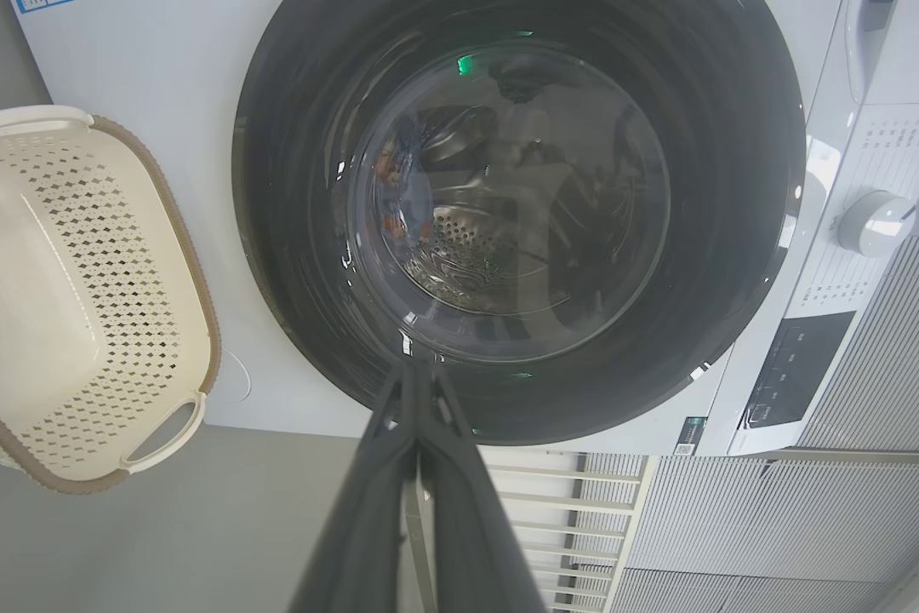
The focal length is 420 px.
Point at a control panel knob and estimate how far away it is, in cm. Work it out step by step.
Location: (870, 224)
Opposite edges: (856, 253), (888, 192)
Apparent size = sqrt((888 - 856)**2 + (253 - 192)**2) = 69 px
Actual size ~ 5.2 cm
Depth = focal length * actual size / apparent size = 420 * 5.2 / 69 = 31.7 cm
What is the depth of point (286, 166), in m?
0.349
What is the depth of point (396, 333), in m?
0.439
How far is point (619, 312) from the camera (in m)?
0.387
